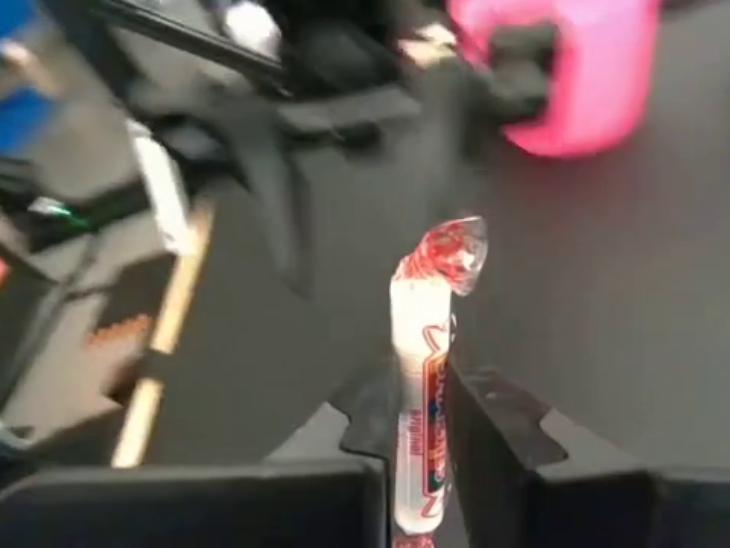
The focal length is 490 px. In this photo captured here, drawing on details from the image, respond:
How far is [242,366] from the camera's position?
1.270 feet

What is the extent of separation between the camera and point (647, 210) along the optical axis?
331 mm

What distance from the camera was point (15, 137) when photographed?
3.302 metres

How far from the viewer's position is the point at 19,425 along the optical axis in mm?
1853

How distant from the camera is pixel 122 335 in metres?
1.973

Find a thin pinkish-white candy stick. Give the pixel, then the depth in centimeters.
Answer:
(423,350), 9.9 centimeters

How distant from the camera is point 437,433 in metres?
0.102

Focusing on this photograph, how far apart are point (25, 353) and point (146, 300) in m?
0.611

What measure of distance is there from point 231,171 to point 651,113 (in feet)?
1.139

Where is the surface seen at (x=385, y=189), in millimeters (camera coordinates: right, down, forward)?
(20, -79, 465)

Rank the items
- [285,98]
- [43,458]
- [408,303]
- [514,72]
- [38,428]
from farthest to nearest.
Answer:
[38,428]
[43,458]
[285,98]
[514,72]
[408,303]

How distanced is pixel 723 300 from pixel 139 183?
65.4 cm

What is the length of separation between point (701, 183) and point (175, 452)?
1.353 feet

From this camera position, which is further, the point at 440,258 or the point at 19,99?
the point at 19,99

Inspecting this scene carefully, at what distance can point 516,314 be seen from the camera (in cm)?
31.8

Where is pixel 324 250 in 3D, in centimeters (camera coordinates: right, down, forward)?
(-3.5, -2.1, 44.2)

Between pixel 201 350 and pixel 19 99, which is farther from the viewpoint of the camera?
pixel 19 99

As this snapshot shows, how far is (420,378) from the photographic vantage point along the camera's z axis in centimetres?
10.0
